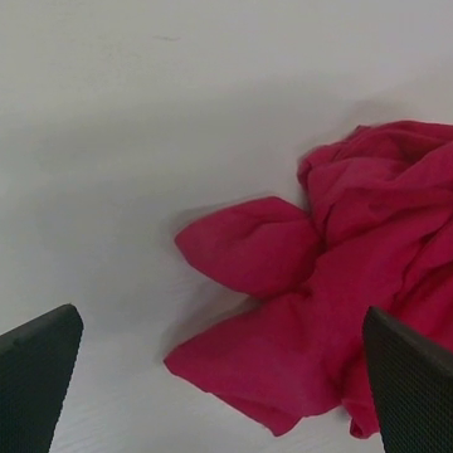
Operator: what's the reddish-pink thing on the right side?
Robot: it's a piece of cloth.
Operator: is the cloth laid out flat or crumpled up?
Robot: crumpled up
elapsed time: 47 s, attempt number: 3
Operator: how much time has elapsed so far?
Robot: 47 seconds have elapsed.
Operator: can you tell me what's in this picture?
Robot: A crumpled piece of fabric lies on a pale, plain surface, with two dark gripper fingers at the lower edges of the view.
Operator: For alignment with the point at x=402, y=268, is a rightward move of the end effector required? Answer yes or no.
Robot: yes
